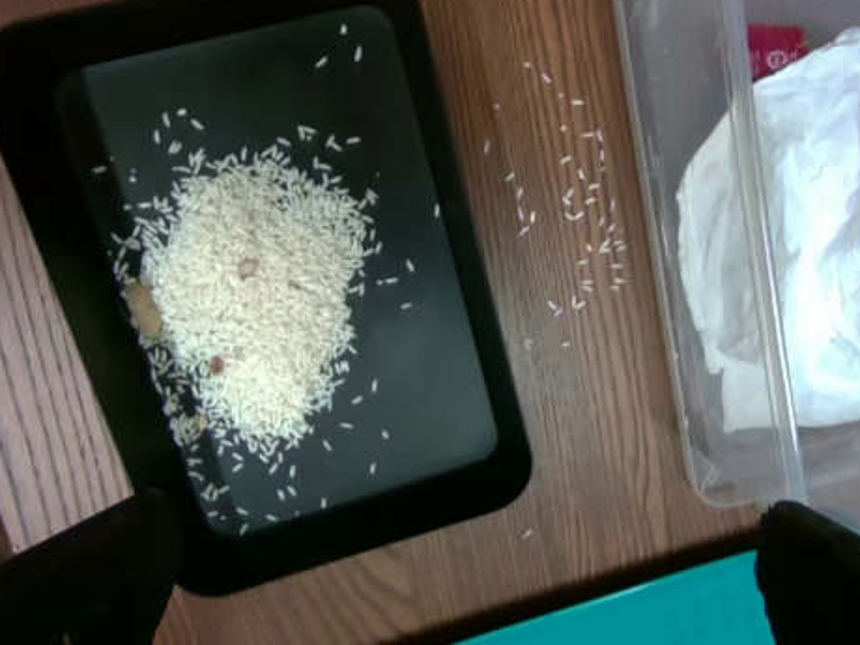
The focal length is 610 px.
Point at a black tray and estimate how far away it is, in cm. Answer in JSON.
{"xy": [210, 47], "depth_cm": 29.1}
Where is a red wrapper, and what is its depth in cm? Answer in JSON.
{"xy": [778, 45], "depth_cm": 29.1}
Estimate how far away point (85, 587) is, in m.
0.073
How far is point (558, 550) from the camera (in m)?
0.364
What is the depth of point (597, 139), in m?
0.329
